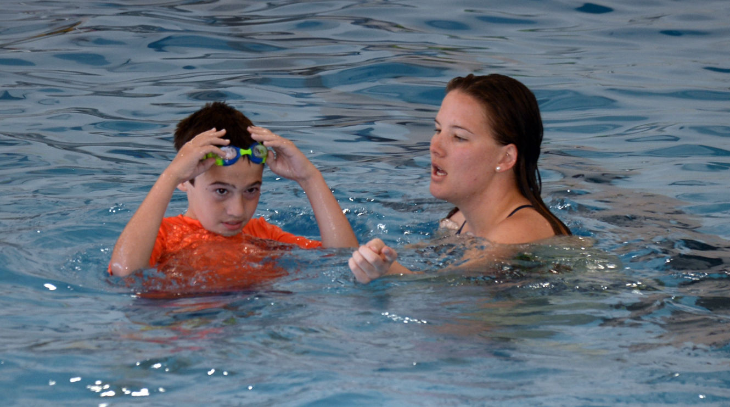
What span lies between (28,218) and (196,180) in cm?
269

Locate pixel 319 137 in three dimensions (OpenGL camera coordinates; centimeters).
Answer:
(-42, 60, -1500)

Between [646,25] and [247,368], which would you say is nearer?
[247,368]

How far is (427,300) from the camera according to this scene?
23.6 feet

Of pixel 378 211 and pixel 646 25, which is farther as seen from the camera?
pixel 646 25

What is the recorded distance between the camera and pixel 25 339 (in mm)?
6246

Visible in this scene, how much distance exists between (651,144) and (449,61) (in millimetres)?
4808

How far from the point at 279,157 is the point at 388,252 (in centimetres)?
186

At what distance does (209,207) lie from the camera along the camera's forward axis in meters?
7.87

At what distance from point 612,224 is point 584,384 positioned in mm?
4892

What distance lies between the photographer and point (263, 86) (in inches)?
695

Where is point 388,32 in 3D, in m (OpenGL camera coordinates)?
(0.31, 2.22, -21.45)

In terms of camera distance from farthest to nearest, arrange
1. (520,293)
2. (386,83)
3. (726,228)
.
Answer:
(386,83)
(726,228)
(520,293)

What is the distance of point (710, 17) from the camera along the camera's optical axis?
23203 millimetres

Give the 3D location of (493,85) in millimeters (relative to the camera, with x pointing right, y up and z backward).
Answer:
(649, 595, -8367)

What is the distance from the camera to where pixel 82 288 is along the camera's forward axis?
7695 millimetres

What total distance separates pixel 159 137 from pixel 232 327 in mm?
8395

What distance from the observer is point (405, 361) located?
5883 millimetres

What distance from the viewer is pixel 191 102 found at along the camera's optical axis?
53.3 feet

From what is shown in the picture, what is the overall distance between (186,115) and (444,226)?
595cm

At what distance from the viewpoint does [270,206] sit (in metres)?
11.5

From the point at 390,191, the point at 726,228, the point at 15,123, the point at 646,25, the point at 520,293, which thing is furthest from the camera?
the point at 646,25

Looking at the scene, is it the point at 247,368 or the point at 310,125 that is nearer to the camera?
the point at 247,368
